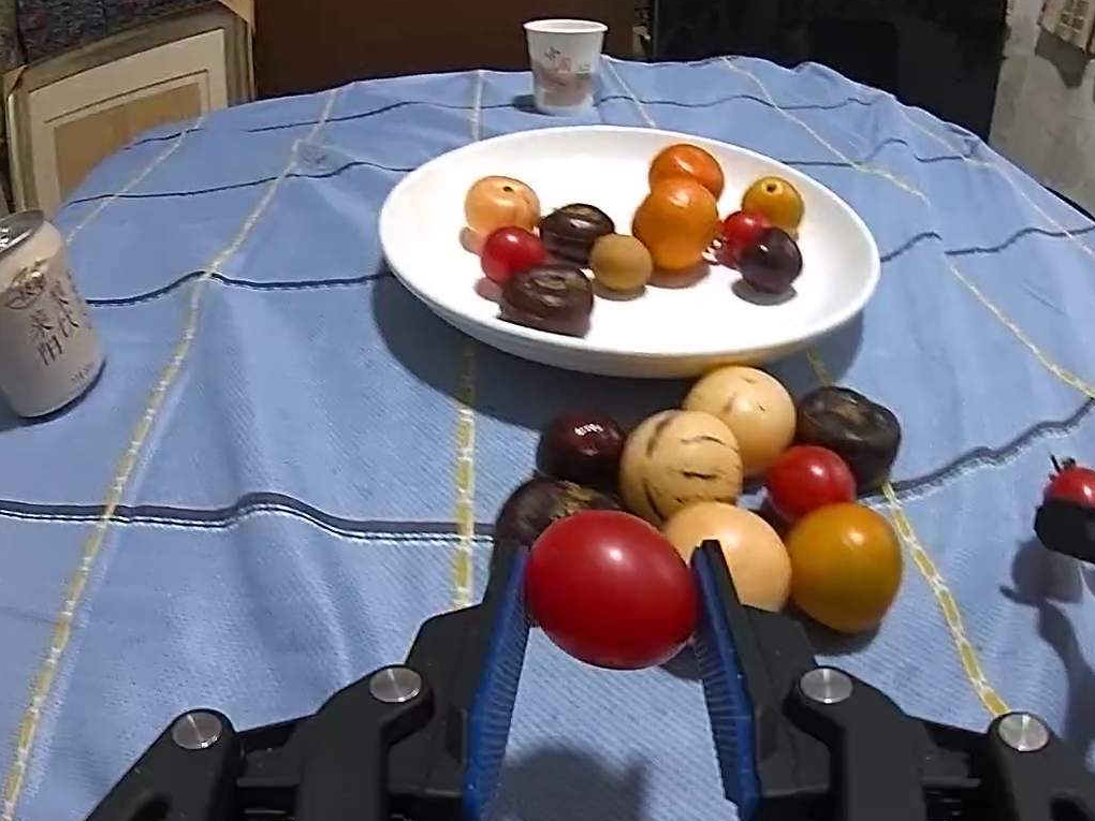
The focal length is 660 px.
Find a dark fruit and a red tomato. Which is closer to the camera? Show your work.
Dark fruit: at (841, 421), depth ≈ 23.6 cm
Red tomato: at (608, 585), depth ≈ 10.4 cm
Compare the depths: 10.4 < 23.6
Closer: red tomato
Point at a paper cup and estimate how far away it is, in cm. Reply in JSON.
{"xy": [560, 47], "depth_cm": 51.8}
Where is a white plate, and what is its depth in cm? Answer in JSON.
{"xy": [691, 314], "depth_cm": 30.6}
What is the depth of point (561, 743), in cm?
16.2
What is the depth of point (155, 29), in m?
0.97
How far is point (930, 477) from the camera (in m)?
0.24
